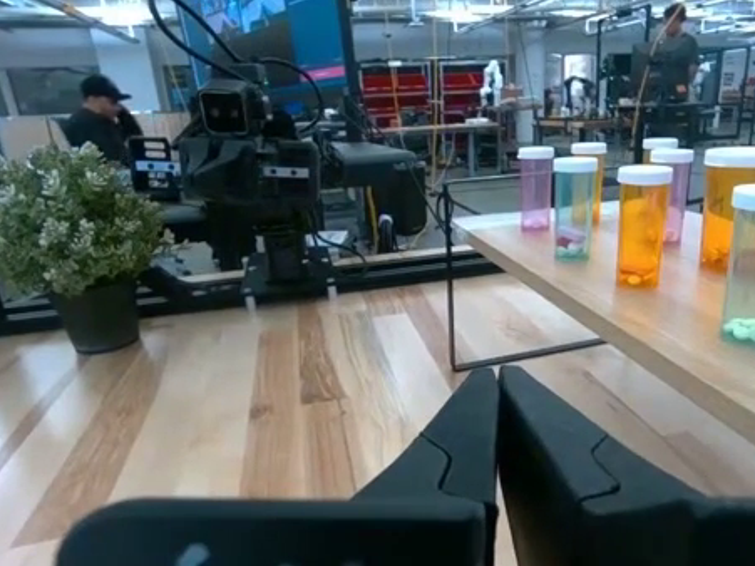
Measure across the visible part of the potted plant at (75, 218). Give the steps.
Real span ~ 14.6 cm
Opposite edges: (33, 293), (107, 162)
Apparent span = sqrt((107 - 33)**2 + (293 - 162)**2) = 150 px
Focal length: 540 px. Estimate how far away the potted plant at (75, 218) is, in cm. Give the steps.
Distance from the camera = focal length * real span / apparent span = 540 * 14.6 / 150 = 52.6 cm
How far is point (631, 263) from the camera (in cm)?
29.1
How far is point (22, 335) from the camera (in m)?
0.662
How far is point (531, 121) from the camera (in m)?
3.837
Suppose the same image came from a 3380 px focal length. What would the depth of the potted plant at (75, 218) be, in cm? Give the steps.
Distance from the camera = focal length * real span / apparent span = 3380 * 14.6 / 150 = 329.0 cm
